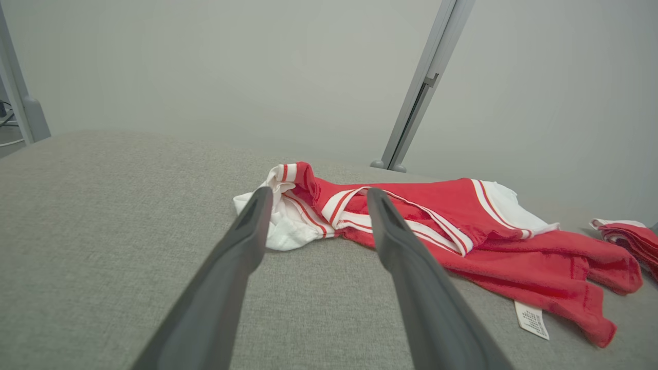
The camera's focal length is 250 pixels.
Determine whether the red garment at x=452, y=230 is located at a distance greater than 5.9 inches from the camera. Return JSON.
Answer: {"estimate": true}
depth of the point at x=543, y=75
I need it in inches. Return JSON.
Answer: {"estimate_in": 24.1}
distance the point at x=509, y=62 and the red garment at x=452, y=230
I need it in inches. Return JSON.
Answer: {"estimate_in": 22.0}
camera to the point at x=403, y=232 distance pls
I need it in inches. Return JSON.
Answer: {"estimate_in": 3.2}
What's the z-distance of the point at x=503, y=91 from the camera (inches)? Return JSON.
Answer: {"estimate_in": 25.0}
From the point at x=403, y=232, how far is the point at x=104, y=140 (inches)? Return JSON.
Answer: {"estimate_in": 17.2}
